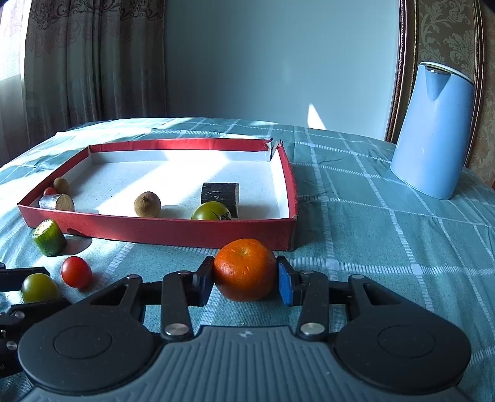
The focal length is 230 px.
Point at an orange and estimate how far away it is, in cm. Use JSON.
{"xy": [244, 267], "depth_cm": 12.4}
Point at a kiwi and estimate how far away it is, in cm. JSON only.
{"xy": [147, 204], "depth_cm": 21.4}
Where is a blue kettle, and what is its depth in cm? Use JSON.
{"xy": [432, 144], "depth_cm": 28.4}
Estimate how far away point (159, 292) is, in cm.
8.6
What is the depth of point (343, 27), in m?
0.714
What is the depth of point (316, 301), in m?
0.071
